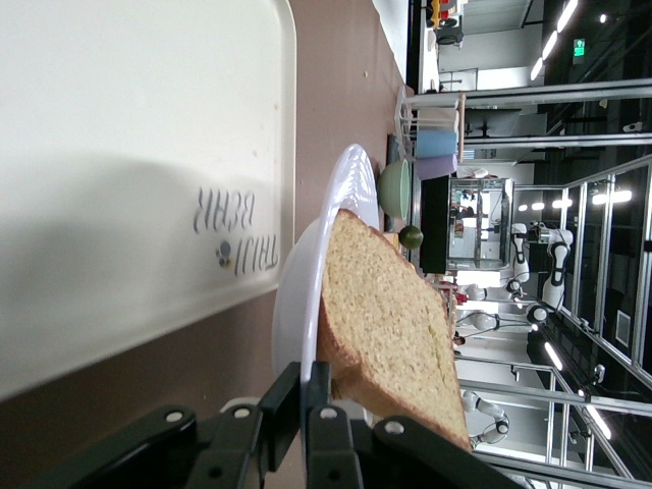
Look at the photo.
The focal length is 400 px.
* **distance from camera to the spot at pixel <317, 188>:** 493 millimeters
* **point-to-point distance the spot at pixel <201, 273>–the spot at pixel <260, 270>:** 87 millimeters
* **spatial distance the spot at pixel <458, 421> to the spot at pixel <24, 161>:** 242 millimeters
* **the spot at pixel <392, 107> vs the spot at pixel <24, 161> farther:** the spot at pixel <392, 107>
